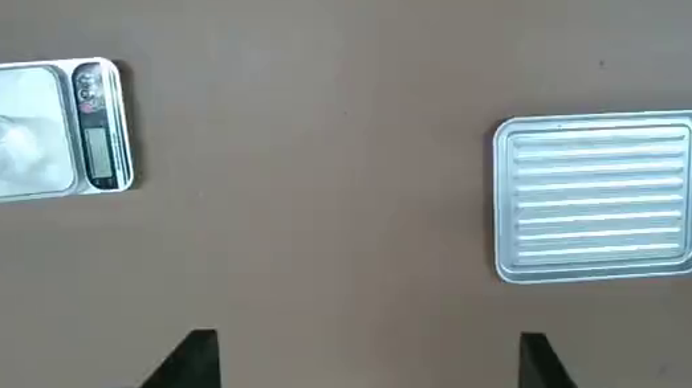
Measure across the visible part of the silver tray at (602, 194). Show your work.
Physical size ≈ 19.6 cm
Opposite edges: (600, 114), (607, 277)
Size in the image = √((607 − 600)² + (277 − 114)²) = 163 px
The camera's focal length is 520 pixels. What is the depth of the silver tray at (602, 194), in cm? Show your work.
Distance from the camera = focal length × physical size / size in the image = 520 × 19.6 / 163 = 62.5 cm
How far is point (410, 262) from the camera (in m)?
0.618
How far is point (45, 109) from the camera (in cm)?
55.4
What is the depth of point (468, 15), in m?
0.575
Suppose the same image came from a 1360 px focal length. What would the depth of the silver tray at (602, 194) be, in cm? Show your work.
Distance from the camera = focal length × physical size / size in the image = 1360 × 19.6 / 163 = 163.5 cm
